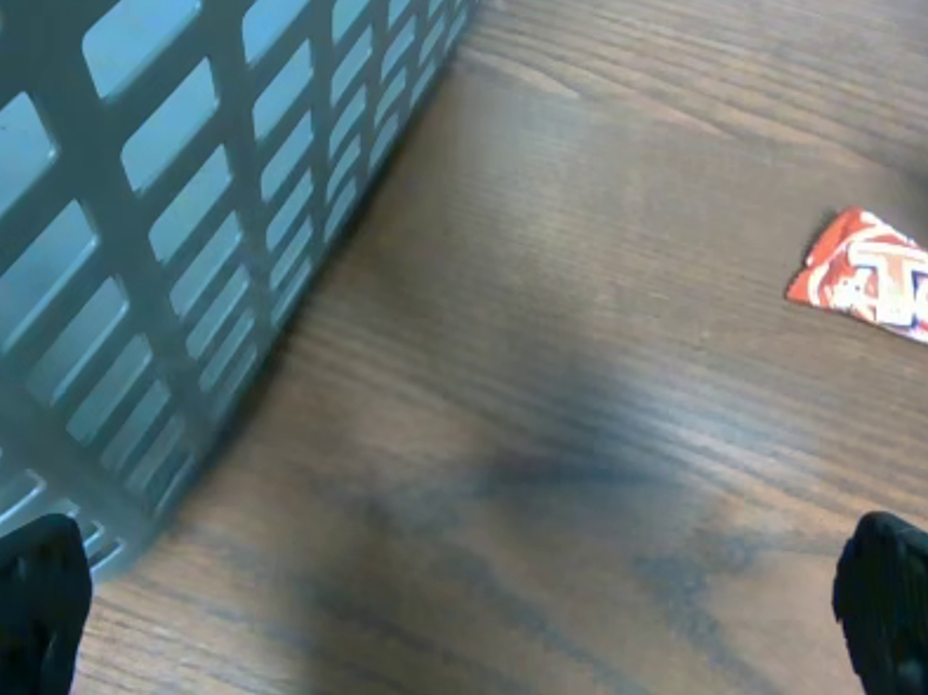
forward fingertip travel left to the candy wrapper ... 21 cm
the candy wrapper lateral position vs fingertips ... 17 cm to the right
